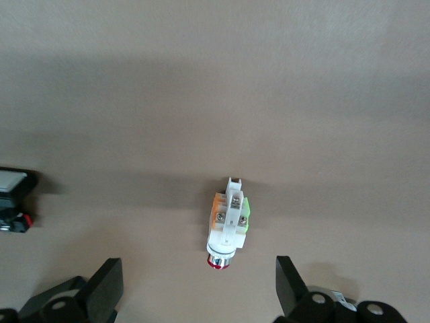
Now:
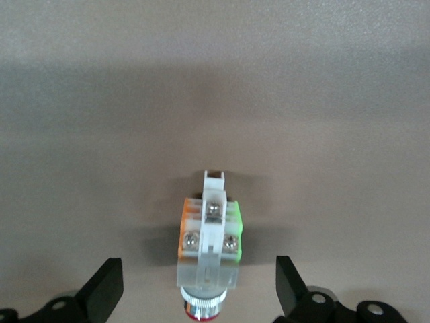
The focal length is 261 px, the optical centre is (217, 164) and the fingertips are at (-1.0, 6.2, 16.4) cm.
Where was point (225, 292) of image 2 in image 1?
[235, 251]
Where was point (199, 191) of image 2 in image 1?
[223, 188]
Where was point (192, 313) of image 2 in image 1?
[212, 262]
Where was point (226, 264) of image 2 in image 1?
[239, 233]
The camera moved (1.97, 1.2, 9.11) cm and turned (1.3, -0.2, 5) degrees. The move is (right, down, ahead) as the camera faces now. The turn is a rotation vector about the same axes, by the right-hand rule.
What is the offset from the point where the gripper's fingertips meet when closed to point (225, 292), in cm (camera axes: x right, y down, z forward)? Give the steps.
Match in image 1: (235, 251)
Lens distortion: small
Corrected for the turn = (235, 251) rotated by (-1.3, 0.2, -5) degrees = (244, 256)
Shift in y = 256 - 292 = -36 px
Pixels from centre = 256 - 164 = 92 px
Depth = (focal length * move down - pixels from centre * move ahead) / shift = (261 * 1.2 - 92 * 9.11) / (-36) = (313.2 - 838.12) / (-36) = -524.92 / (-36) = 14.6 cm
Right of the camera = (x - centre x) * depth / focal length = (225 - 217) * 14.6 / 261 = 0.4 cm
Down from the camera = (y - centre y) * depth / focal length = (292 - 164) * 14.6 / 261 = 7.2 cm
Offset = (right, down, depth) - fingertips = (0.4, 7.2, 14.6) - (-1.0, 6.2, 16.4) = (1.4, 1.0, -1.8) cm
Between the fingers? yes
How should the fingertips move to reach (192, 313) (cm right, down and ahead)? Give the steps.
Match in image 1: (212, 262)
Lens distortion: small
Corrected for the turn = (212, 262) rotated by (-1.3, 0.2, -5) degrees = (222, 269)
Shift in y = 269 - 313 = -44 px
Pixels from centre = 269 - 164 = 105 px
Depth = (focal length * move down - pixels from centre * move ahead) / shift = (261 * 1.2 - 105 * 9.11) / (-44) = (313.2 - 956.55) / (-44) = -643.35 / (-44) = 14.6 cm
Right of the camera = (x - centre x) * depth / focal length = (192 - 217) * 14.6 / 261 = -1.4 cm
Down from the camera = (y - centre y) * depth / focal length = (313 - 164) * 14.6 / 261 = 8.3 cm
Offset = (right, down, depth) - fingertips = (-1.4, 8.3, 14.6) - (-1.0, 6.2, 16.4) = (-0.4, 2.1, -1.8) cm
Between the fingers? no
